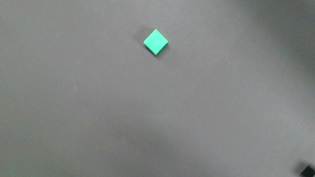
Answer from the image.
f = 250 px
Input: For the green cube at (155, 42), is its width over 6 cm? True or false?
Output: False.
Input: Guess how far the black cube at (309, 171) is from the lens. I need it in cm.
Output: Roughly 58.9 cm from the viewpoint.
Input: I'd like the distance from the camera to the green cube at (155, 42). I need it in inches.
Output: Approximately 20.5 in.
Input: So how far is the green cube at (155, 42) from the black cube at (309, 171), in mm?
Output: I'd say 469 mm.
